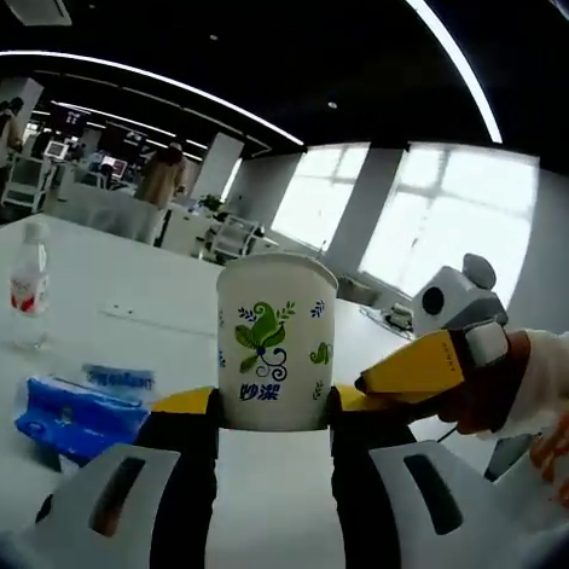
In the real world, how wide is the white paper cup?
I'd put it at 49 millimeters.
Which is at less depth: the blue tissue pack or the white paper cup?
It looks like the white paper cup is nearer.
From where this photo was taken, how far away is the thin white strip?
About 471 millimeters.
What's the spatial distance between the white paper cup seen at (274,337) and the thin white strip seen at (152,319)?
roughly 455 millimeters
